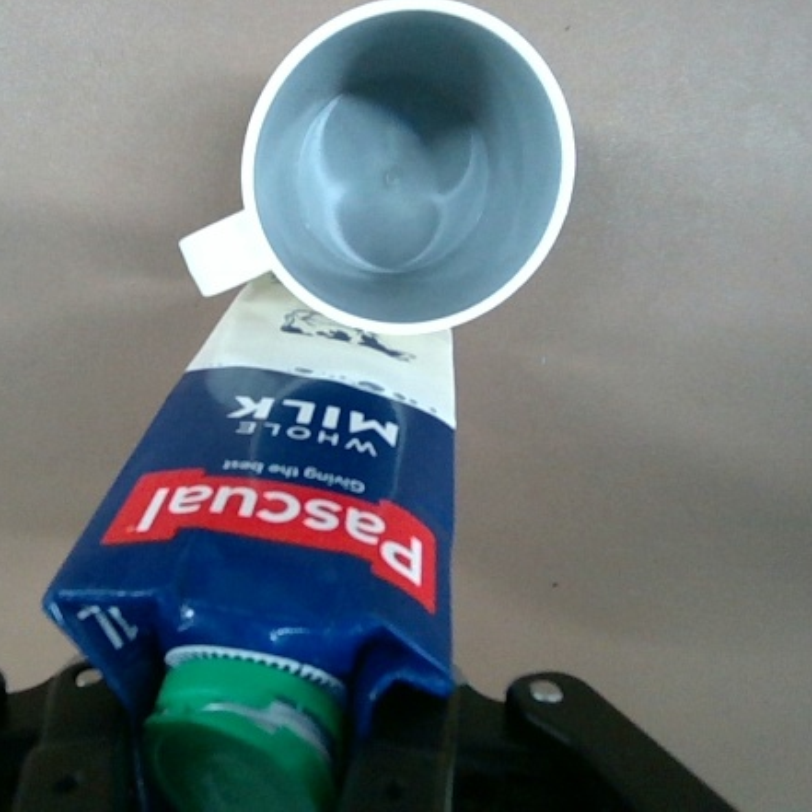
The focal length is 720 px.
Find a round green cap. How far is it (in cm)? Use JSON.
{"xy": [242, 733], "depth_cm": 9.4}
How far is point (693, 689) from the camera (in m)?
0.31
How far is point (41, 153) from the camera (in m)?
0.27
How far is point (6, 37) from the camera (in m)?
0.26
